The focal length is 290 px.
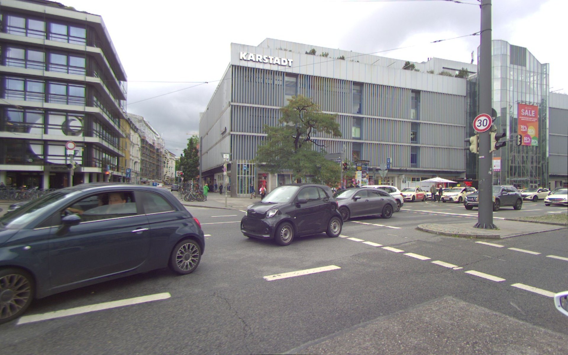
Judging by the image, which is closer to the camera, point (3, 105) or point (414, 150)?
point (3, 105)

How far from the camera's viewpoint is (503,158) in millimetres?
48770

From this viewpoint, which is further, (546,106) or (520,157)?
(546,106)

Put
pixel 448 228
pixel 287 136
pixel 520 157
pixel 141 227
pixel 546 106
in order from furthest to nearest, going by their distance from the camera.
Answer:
pixel 546 106 > pixel 520 157 > pixel 287 136 > pixel 448 228 > pixel 141 227

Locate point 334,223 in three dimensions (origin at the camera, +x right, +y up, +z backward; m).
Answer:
(1.43, -1.26, -8.62)

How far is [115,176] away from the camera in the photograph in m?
55.9

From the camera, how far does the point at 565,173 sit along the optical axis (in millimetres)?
63021

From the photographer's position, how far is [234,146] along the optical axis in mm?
41011

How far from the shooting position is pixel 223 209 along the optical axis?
19.2 meters

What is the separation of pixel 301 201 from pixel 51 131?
4034 centimetres

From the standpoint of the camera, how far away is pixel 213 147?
5371 centimetres

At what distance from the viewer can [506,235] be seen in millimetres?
8464

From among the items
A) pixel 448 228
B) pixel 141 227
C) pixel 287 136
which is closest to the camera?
pixel 141 227

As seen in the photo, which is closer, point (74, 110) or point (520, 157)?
point (74, 110)

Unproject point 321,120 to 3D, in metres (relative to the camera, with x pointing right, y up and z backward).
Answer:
(3.12, 4.99, -25.58)

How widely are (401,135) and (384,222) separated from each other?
4200 centimetres

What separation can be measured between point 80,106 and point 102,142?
207 inches

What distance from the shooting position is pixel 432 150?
5140 centimetres

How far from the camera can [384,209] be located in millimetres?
13697

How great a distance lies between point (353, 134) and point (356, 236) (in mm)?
41275

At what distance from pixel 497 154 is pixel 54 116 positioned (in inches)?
2564

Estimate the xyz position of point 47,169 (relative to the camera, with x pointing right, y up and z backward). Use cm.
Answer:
(-2798, 119, -3415)

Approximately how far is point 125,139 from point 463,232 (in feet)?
224
